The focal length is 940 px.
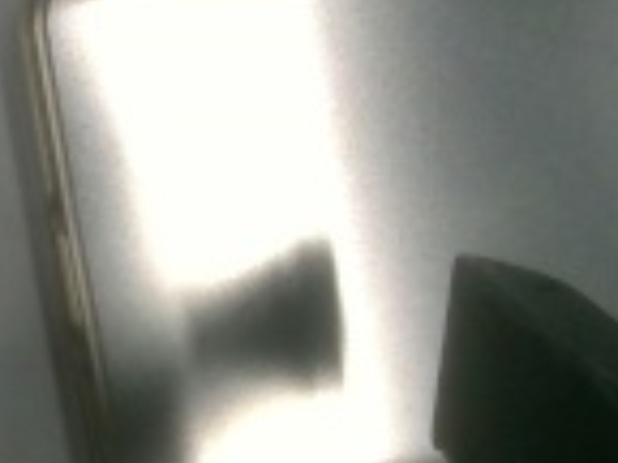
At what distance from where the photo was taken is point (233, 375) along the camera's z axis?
0.422 ft

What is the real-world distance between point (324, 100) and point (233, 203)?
0.02 meters

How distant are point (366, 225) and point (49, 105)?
4.7 centimetres

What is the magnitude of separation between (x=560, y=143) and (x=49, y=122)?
74 mm

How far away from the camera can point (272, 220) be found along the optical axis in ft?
0.43

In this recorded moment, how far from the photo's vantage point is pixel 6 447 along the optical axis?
11.7cm

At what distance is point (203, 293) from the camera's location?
12.7 centimetres

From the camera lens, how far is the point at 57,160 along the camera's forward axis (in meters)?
0.12

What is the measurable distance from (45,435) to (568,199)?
8.3 centimetres

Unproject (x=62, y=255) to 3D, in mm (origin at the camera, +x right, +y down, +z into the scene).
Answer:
(-32, 3, 119)

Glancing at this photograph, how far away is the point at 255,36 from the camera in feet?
0.42

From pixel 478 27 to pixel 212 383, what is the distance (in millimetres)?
63

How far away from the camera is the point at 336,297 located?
13.4 centimetres

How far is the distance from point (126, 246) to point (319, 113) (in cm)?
3.3

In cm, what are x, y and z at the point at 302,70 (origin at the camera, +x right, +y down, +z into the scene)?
(-0.2, -2.2, 13.1)

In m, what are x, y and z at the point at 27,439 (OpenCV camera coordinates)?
(-0.037, 0.028, 0.118)

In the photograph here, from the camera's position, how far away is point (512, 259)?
5.64 inches

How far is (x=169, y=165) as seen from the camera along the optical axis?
0.408ft
